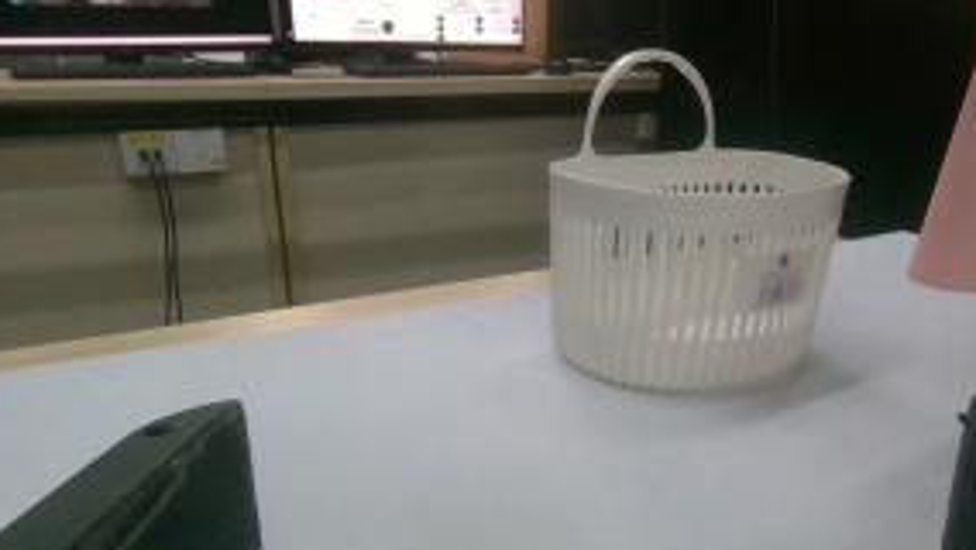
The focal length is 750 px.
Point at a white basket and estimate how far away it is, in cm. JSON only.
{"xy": [695, 232], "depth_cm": 32.9}
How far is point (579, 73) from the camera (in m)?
1.733
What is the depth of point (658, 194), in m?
0.325
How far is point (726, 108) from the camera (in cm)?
151.7
